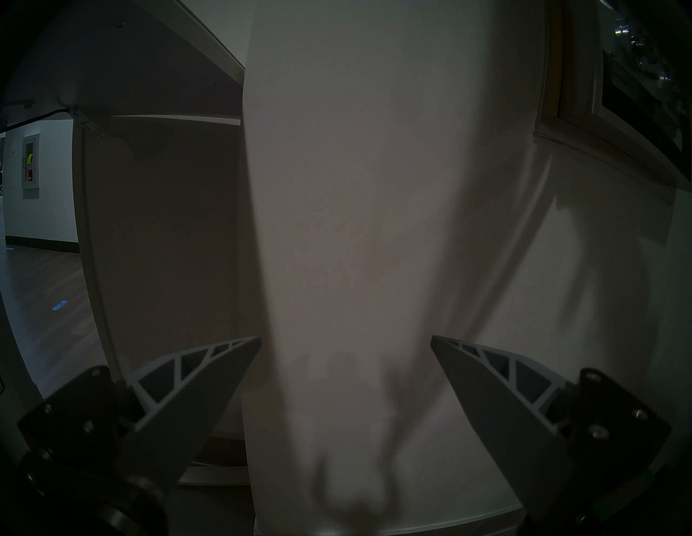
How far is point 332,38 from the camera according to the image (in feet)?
0.661

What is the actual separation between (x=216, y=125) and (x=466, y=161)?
342 millimetres

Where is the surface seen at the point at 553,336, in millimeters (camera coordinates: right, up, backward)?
(266, -86, -303)

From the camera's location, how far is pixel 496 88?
8.70 inches

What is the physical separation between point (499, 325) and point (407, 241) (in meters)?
0.152

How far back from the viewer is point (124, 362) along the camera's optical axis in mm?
445

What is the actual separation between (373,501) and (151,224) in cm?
53.9

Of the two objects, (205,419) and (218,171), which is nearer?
(205,419)

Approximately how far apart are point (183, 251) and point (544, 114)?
50.7cm

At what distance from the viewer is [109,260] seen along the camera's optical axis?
15.34 inches

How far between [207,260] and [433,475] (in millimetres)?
471

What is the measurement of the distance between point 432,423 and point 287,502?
23.3 cm

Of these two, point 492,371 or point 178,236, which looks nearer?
point 492,371

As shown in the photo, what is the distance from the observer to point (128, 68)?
0.167 metres

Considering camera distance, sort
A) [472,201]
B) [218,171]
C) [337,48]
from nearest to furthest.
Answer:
1. [337,48]
2. [472,201]
3. [218,171]

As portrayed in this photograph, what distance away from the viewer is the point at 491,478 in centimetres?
35.9

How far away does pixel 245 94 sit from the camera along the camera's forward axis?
0.679 feet

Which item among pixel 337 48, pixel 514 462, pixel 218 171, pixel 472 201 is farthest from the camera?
pixel 218 171

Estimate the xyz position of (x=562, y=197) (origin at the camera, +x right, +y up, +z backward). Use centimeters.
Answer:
(24.0, 8.0, -25.7)

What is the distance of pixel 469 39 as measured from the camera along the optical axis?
0.208 metres

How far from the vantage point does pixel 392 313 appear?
26.9 centimetres

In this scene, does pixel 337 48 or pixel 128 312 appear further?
pixel 128 312

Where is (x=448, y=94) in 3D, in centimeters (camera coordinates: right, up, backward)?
(9.5, 16.0, -22.1)
